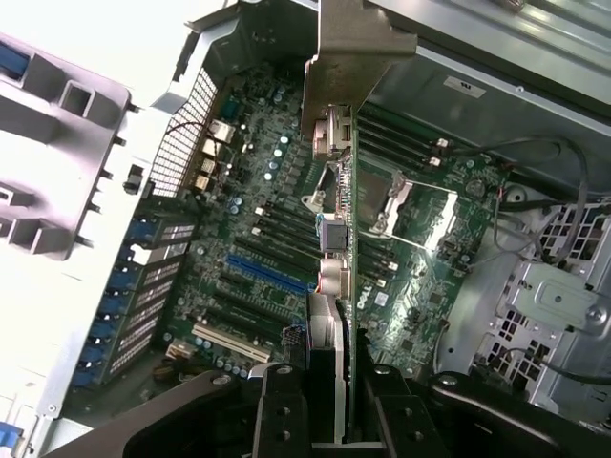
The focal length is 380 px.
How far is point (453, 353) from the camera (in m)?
0.418
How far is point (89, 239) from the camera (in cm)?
41.9
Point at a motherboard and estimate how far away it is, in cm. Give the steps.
Location: (423, 209)
Opposite edges: (196, 193), (455, 297)
Size in pixels = √((455 − 196)² + (297 − 193)²) = 279 px
Physical size ≈ 29.6 cm
Distance from the camera = focal length × physical size ÷ size in pixels = 380 × 29.6 ÷ 279 = 40.3 cm
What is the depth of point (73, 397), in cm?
28.2
